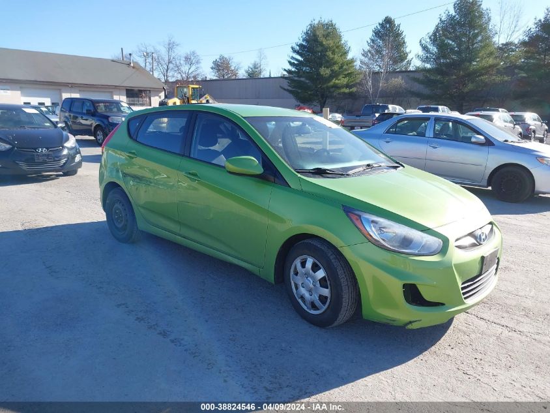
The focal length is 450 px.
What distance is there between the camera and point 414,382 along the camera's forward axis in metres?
2.93

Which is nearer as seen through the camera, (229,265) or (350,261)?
(350,261)

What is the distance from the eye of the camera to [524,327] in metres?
3.64

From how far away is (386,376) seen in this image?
3.00 m

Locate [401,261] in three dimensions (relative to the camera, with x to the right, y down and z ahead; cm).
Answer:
(87, 38, 309)

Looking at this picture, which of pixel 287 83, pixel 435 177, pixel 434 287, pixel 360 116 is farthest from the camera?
pixel 287 83

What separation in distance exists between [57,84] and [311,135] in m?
40.4

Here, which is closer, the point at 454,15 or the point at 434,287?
the point at 434,287

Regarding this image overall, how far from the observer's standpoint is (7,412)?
8.55ft

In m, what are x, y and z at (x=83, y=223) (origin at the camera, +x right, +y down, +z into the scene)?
(-2.74, 0.24, 6.43)

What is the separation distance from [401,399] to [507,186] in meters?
6.74

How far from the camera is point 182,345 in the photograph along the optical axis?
332 cm

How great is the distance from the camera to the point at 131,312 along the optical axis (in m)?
3.82

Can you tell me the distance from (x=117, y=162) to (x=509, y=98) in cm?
4434

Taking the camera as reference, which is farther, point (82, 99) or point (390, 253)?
point (82, 99)

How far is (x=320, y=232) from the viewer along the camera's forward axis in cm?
335

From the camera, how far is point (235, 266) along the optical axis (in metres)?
4.83

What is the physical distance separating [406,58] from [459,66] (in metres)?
22.0

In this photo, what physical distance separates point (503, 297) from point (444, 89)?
42.9 m

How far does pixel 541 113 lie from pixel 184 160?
4332 cm

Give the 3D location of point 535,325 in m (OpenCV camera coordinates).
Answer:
(2.13, 0.97, 3.67)

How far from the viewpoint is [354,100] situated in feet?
170

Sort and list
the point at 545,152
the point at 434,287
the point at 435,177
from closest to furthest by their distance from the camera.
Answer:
the point at 434,287, the point at 435,177, the point at 545,152
